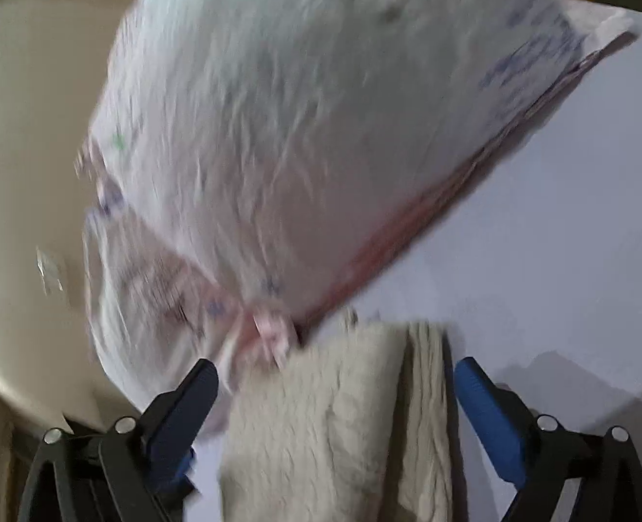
**Question:** Distance of the point at (441, 156) from the lens? Report lengths in mm. Roughly is fine. Digits only.
**Answer:** 183

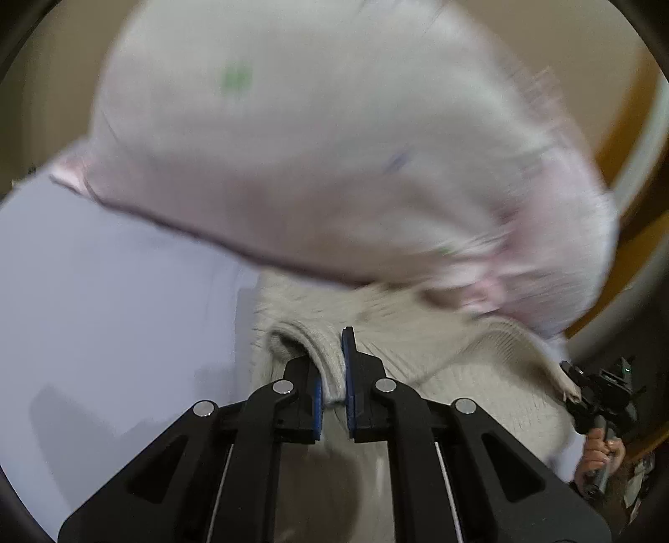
**Question:** Distance of the point at (372, 306) from the lens? Report lengths in mm. Roughly is fine. Digits only.
**Answer:** 228

